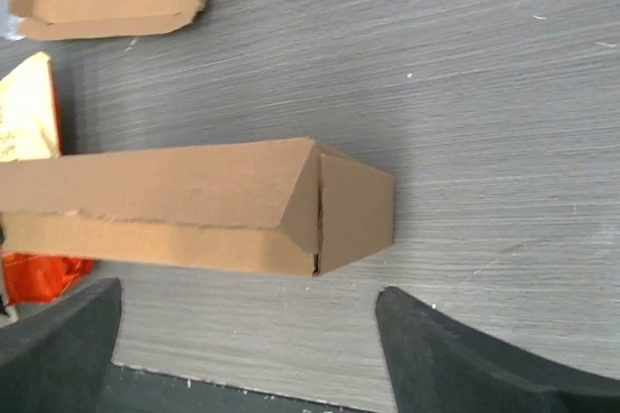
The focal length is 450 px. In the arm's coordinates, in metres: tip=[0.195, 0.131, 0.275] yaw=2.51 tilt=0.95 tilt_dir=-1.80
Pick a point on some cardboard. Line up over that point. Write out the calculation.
Cardboard: pixel (291, 206)
Where the gripper would land: (402, 255)
Gap right in the image ≈ -0.010 m
Gap up in the image ≈ 0.032 m
Image right, in the arm's axes = (cos(yaw), sin(yaw)) = (cos(2.51), sin(2.51)) = (-0.807, 0.590)
Image up, in the arm's axes = (-sin(yaw), cos(yaw)) = (-0.590, -0.807)
Move = gap right · image right + gap up · image up = -0.010 · (-0.807, 0.590) + 0.032 · (-0.590, -0.807) = (-0.011, -0.032) m
New position = tip + move = (0.195, 0.131) + (-0.011, -0.032) = (0.184, 0.099) m
Length of the move = √((-0.011)² + (-0.032)²) = 0.034 m
Lined up to begin with (within 0.02 m)? 0.034 ≥ 0.02, so no
